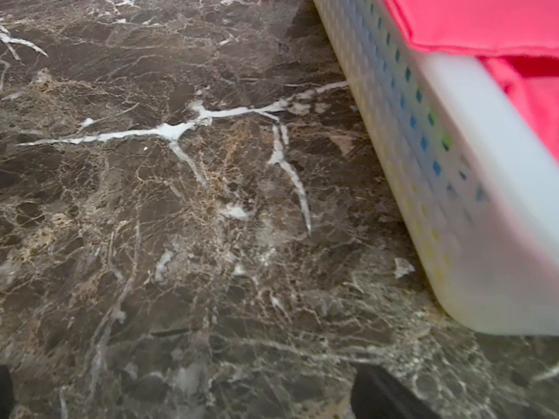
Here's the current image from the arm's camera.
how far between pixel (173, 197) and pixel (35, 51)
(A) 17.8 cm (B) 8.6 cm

A

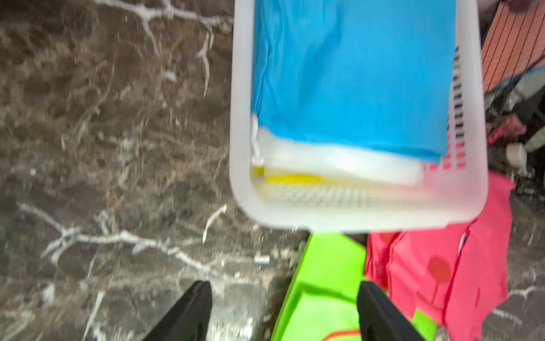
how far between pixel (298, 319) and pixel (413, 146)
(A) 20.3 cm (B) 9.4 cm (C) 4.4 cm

A

